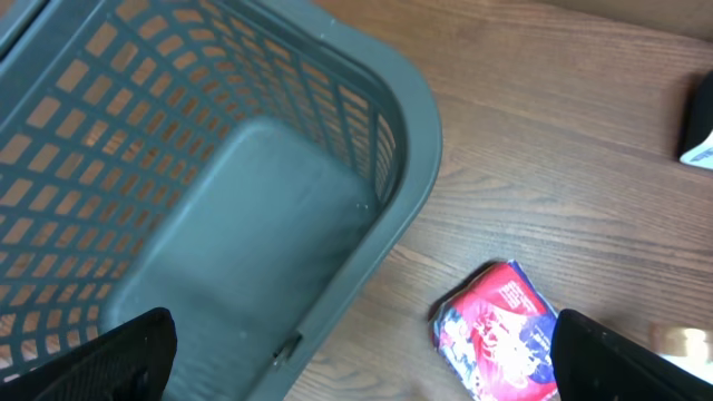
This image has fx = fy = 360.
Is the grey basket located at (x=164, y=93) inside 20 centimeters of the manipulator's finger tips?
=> No
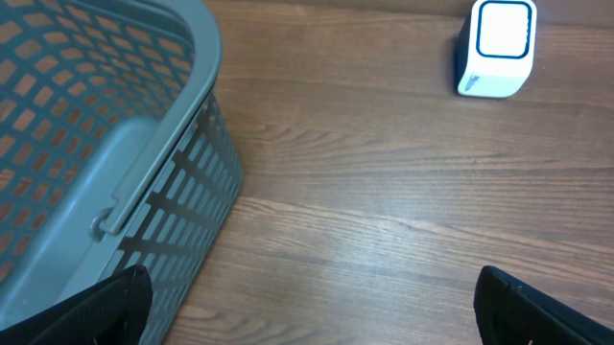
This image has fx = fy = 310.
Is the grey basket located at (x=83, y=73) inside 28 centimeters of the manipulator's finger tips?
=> No
